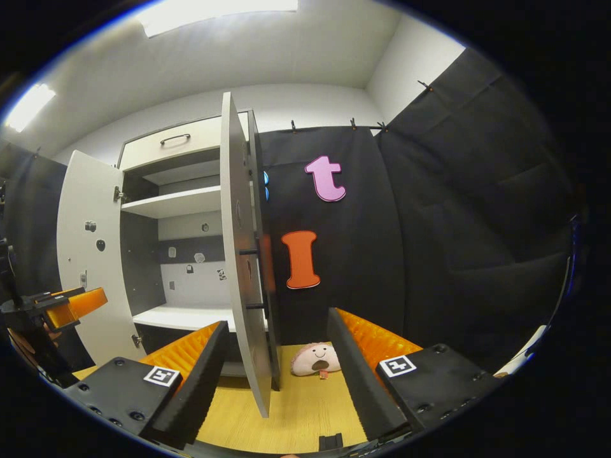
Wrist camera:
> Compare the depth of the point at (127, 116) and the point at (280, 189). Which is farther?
point at (127, 116)
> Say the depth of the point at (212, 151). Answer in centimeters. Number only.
54.8
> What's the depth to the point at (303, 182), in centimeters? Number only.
100.5
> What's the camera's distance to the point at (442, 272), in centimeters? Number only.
74.5
